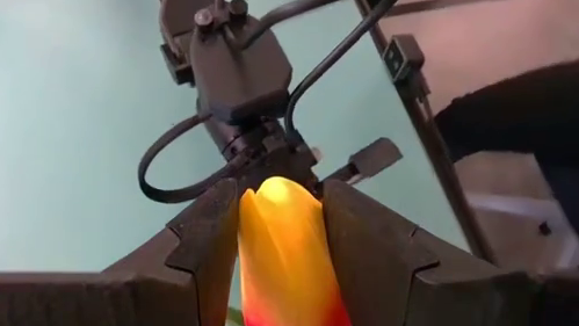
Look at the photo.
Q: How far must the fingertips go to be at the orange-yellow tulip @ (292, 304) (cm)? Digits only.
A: 2.8
